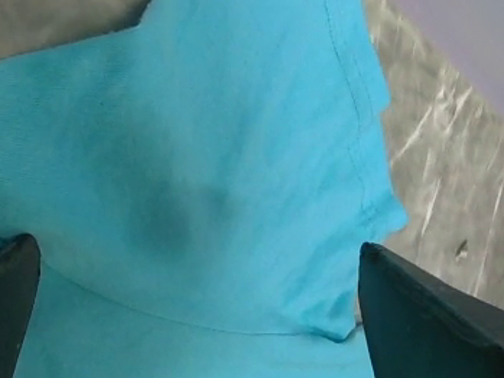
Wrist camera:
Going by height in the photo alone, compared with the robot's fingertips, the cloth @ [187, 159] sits higher.
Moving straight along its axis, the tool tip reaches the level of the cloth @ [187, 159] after 43 millimeters.
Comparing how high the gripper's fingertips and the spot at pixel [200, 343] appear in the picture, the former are higher.
